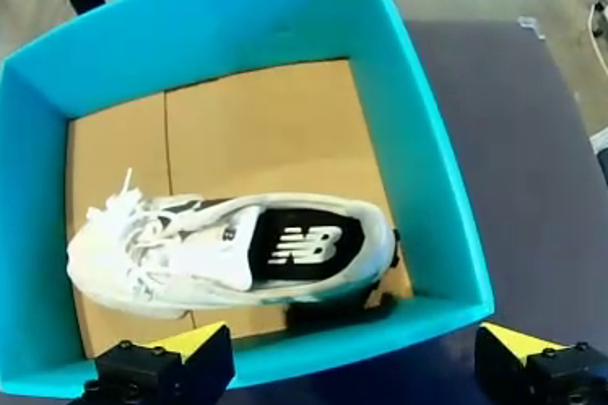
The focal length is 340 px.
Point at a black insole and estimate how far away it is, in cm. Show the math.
Pixel: (303, 244)
Edges: (251, 245), (361, 245)
Apparent size = 361 - 251 = 110 px
Real size ≈ 6.8 cm
Depth = focal length × real size / apparent size = 340 × 6.8 / 110 = 21.0 cm
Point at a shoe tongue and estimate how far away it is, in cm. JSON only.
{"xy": [215, 251], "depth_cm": 19.7}
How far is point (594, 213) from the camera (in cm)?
37.3
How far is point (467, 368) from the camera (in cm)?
30.8
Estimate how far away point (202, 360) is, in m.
0.090
